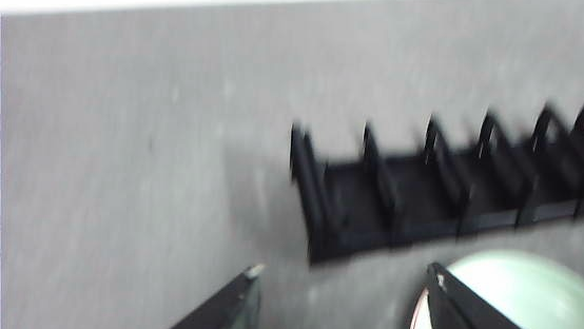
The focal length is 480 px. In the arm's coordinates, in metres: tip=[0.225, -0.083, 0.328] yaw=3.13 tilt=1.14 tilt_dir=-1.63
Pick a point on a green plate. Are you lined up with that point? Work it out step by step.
Green plate: at (559, 324)
Where the gripper would land if it went straight down: below the picture
Gap right in the picture ≈ 0.227 m
Gap up in the picture ≈ 0.145 m
Picture right, in the arm's axes = (cos(yaw), sin(yaw)) = (cos(3.13), sin(3.13)) = (-1.000, 0.012)
Picture up, in the arm's axes = (-sin(yaw), cos(yaw)) = (-0.012, -1.000)
Move = gap right × picture right + gap up × picture up = 0.227 × (-1.000, 0.012) + 0.145 × (-0.012, -1.000) = (-0.229, -0.142) m
Goal = tip + move = (0.225, -0.083) + (-0.229, -0.142) = (-0.004, -0.225) m
Length of the move = √((-0.229)² + (-0.142)²) = 0.269 m
Lined up (within 0.02 m)? 0.269 ≥ 0.02, so no
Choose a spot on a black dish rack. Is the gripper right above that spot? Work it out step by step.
Black dish rack: at (464, 191)
Where the gripper would land if it went straight down: below the picture
Gap right in the picture ≈ 0.134 m
Gap up in the picture ≈ 0.239 m
Picture right, in the arm's axes = (cos(yaw), sin(yaw)) = (cos(3.13), sin(3.13)) = (-1.000, 0.012)
Picture up, in the arm's axes = (-sin(yaw), cos(yaw)) = (-0.012, -1.000)
Move = gap right × picture right + gap up × picture up = 0.134 × (-1.000, 0.012) + 0.239 × (-0.012, -1.000) = (-0.137, -0.237) m
Goal = tip + move = (0.225, -0.083) + (-0.137, -0.237) = (0.088, -0.320) m
Length of the move = √((-0.137)² + (-0.237)²) = 0.274 m
Lined up (within 0.02 m)? 0.274 ≥ 0.02, so no
